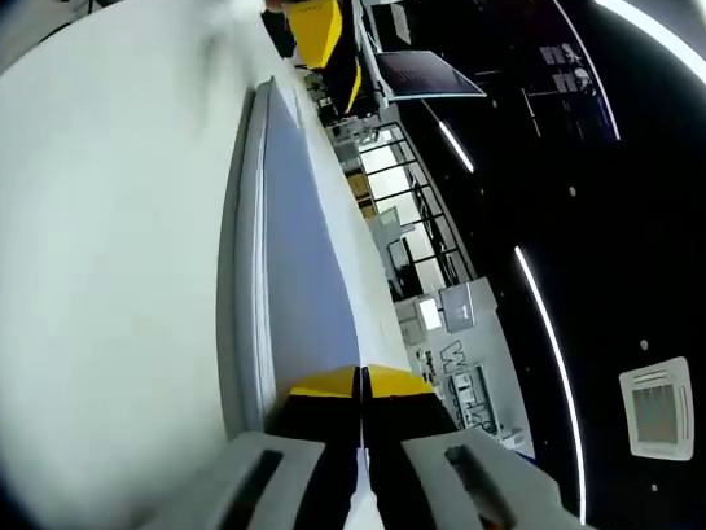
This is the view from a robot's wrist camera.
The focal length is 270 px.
Question: please estimate depth for point [246, 312]
Answer in mm.
Answer: 94

Question: From the camera, how far is point [161, 338]? Answer in mm.
Answer: 63

Question: Which is at a greater distance from the camera, point [535, 287] or point [478, 388]?
Answer: point [478, 388]

